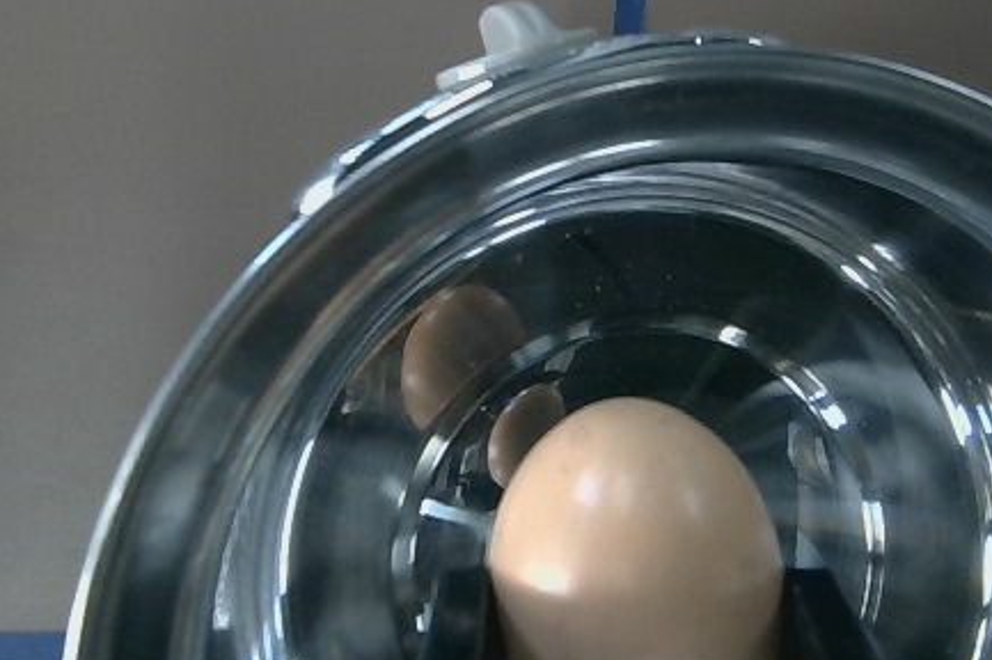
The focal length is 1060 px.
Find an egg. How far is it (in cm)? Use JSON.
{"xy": [631, 558], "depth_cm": 13.8}
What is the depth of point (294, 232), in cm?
16.3
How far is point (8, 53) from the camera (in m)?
0.320
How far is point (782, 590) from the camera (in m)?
0.151
